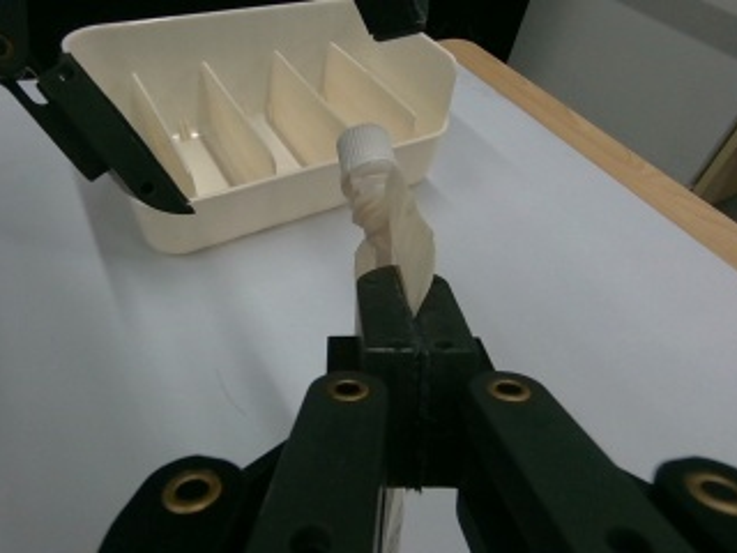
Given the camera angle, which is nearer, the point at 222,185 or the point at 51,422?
the point at 51,422

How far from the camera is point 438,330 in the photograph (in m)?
0.089

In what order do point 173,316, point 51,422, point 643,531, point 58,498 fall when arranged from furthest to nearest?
point 173,316, point 51,422, point 58,498, point 643,531

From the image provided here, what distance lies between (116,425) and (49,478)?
3.4cm

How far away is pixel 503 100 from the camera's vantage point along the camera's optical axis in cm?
51.9

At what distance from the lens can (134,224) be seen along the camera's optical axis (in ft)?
1.099

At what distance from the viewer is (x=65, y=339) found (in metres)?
0.268

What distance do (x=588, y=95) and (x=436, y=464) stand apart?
67.72 inches

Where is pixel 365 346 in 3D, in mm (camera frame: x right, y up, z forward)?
(-1, -12, 83)

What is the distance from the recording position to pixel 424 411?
83mm

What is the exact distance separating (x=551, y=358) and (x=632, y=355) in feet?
0.172

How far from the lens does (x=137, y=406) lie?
0.811 ft

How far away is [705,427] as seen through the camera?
276 mm

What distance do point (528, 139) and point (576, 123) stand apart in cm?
10.7

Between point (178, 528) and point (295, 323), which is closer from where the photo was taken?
point (178, 528)

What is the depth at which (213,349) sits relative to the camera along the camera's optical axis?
27.5 centimetres

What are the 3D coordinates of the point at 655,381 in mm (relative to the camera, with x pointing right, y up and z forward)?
(166, -61, 294)

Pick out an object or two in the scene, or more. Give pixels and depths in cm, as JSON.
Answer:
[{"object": "tray", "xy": [263, 173], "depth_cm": 31.8}, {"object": "spouted pouch", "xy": [390, 236], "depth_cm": 13.1}]
